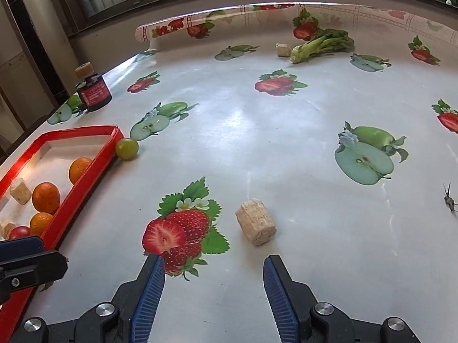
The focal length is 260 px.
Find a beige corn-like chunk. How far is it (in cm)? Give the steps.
Position in the image: (255, 220)
Edges: (245, 201), (265, 241)
Size in pixels = √((265 - 245)² + (241 - 201)²) = 45 px
Real size ≈ 3.2 cm
Distance = focal length · real size / size in pixels = 260 · 3.2 / 45 = 18.5 cm
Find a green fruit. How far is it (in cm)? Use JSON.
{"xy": [363, 162], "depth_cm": 20.8}
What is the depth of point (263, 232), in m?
0.17
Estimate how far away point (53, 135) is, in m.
0.36
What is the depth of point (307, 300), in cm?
8.2
